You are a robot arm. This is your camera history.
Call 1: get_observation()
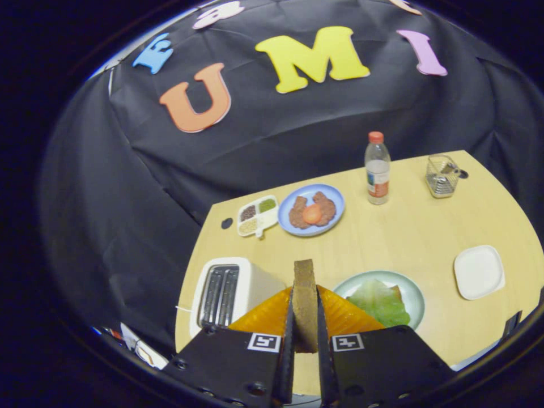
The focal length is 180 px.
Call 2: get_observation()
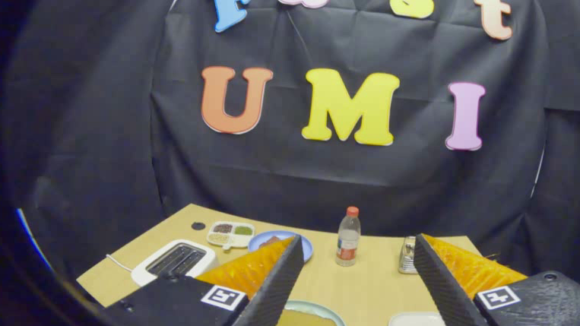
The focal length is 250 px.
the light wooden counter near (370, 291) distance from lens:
0.546 m
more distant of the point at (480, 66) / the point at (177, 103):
The point at (177, 103)
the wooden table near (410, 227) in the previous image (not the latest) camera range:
0.358 m
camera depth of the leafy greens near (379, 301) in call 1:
0.245 m
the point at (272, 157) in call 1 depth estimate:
0.754 m
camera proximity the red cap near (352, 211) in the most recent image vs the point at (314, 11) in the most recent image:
The red cap near (352, 211) in the most recent image
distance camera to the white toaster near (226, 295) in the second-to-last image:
0.258 m
